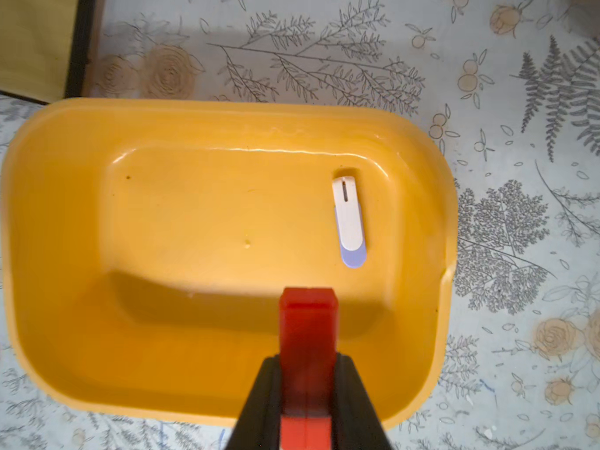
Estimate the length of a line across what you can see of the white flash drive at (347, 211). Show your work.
True size ~ 6.0 cm
Edges: (343, 177), (355, 267)
Size in the image = sqrt((355 - 343)**2 + (267 - 177)**2) = 91 px
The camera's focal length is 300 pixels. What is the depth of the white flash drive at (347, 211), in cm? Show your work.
Distance from the camera = focal length * true size / size in the image = 300 * 6.0 / 91 = 19.8 cm
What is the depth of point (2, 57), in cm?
21.6
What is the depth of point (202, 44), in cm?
21.3
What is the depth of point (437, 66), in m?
0.204
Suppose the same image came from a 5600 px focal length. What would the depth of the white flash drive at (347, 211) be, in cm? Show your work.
Distance from the camera = focal length * true size / size in the image = 5600 * 6.0 / 91 = 369.2 cm
